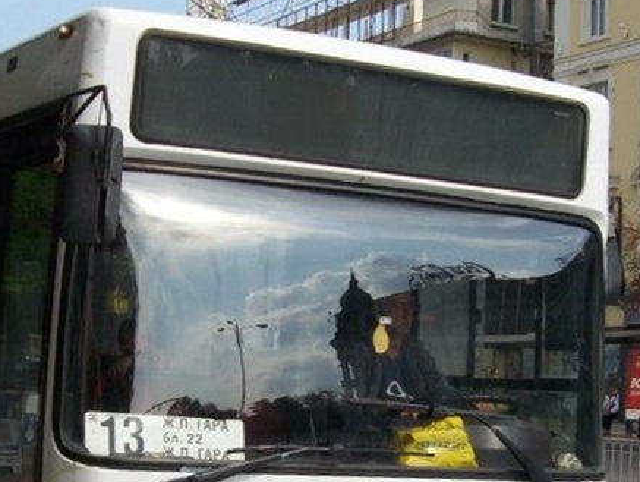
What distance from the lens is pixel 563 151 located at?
25.0ft

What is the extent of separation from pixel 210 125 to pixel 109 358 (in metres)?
1.08

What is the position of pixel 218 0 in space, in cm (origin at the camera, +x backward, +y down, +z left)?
(-5309, -790, 335)

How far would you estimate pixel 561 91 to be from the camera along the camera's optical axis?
765 cm

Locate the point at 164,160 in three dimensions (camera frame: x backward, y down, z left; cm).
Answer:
(-654, -33, 64)

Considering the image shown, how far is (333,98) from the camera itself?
7.01 m

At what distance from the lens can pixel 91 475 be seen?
244 inches

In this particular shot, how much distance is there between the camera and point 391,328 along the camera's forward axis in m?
6.81

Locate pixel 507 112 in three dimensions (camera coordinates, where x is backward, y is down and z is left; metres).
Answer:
(-7.51, -0.59, -0.87)

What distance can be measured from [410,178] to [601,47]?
50858mm

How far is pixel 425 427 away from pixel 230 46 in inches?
71.8

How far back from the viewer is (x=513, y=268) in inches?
285

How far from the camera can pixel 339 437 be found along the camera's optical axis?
661 centimetres

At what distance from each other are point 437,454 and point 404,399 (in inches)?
11.1

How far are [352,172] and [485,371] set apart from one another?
105 cm

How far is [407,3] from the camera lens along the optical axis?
72190 millimetres

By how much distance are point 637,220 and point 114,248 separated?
46587 millimetres

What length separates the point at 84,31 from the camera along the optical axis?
6.60m

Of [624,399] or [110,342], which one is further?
[624,399]

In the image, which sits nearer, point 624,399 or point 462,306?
point 462,306
